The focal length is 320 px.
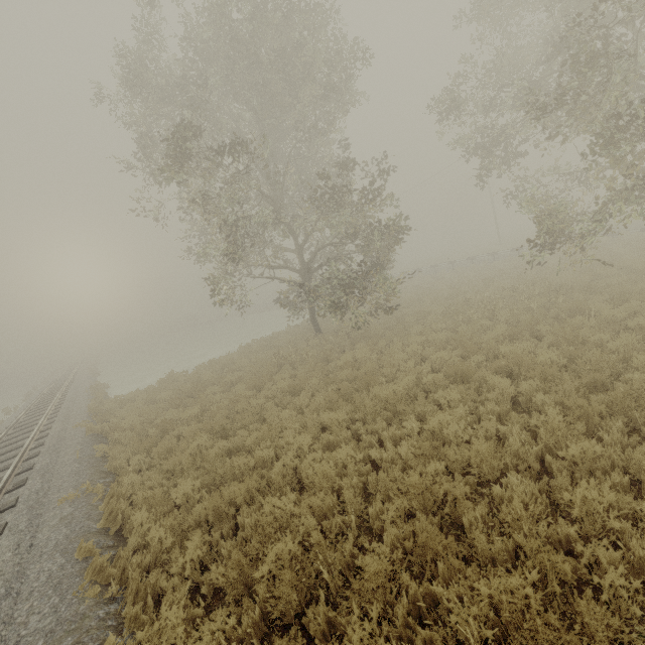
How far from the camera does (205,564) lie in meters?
5.18

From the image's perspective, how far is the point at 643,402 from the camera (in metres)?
5.20

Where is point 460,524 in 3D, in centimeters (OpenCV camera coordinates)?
(193, 284, 454)

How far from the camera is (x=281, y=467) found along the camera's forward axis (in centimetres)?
652

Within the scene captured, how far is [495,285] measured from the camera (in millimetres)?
16734

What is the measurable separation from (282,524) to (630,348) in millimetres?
7982

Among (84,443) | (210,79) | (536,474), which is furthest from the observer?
(210,79)

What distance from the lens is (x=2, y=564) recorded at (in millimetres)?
5613

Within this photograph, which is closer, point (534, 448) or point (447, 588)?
point (447, 588)

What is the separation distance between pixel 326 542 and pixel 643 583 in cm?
340

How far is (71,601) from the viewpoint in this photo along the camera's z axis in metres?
4.54

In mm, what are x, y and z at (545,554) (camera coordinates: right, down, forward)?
(2235, 2326, 3229)

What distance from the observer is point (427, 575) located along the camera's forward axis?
3.59 metres

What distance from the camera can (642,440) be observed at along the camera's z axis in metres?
5.02

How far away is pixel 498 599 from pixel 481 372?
17.9 ft

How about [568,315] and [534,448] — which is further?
[568,315]

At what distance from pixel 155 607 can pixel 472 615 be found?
4.28 meters

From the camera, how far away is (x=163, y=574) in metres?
4.89

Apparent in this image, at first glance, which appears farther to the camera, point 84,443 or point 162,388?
point 162,388

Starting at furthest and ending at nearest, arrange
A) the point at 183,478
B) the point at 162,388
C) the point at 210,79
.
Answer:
the point at 162,388 → the point at 210,79 → the point at 183,478

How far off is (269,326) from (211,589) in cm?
3317

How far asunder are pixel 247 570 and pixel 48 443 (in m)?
12.3

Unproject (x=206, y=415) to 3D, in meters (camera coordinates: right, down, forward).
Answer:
(-4.09, 3.27, 11.33)
